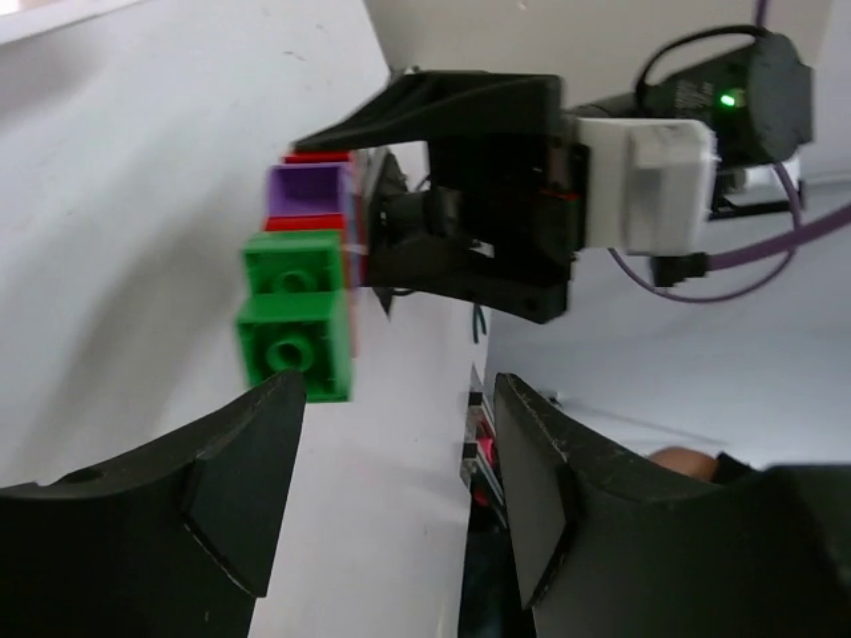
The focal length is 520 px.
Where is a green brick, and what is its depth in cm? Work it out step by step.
Position in the image: (285, 262)
Opposite edges: (245, 264), (341, 260)
Size in the image = √((341 − 245)² + (264 − 260)²) = 96 px
Physical size ≈ 3.4 cm
Depth = focal length × physical size ÷ size in the image = 520 × 3.4 ÷ 96 = 18.4 cm
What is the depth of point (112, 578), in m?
0.061
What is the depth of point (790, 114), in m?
0.238
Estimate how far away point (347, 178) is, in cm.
22.7
